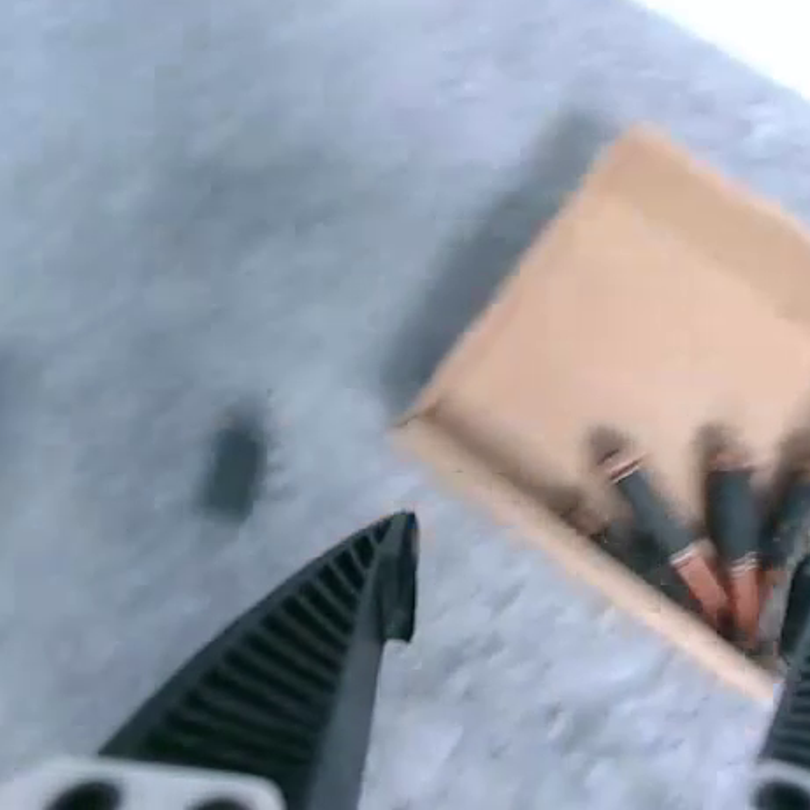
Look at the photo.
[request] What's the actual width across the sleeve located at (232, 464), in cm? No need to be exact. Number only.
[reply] 2
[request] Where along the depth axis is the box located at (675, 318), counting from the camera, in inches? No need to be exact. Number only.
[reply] 13
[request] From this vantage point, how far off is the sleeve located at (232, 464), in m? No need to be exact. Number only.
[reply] 0.29
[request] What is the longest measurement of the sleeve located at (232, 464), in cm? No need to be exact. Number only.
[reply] 4
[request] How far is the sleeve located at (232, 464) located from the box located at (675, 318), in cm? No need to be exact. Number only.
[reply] 18
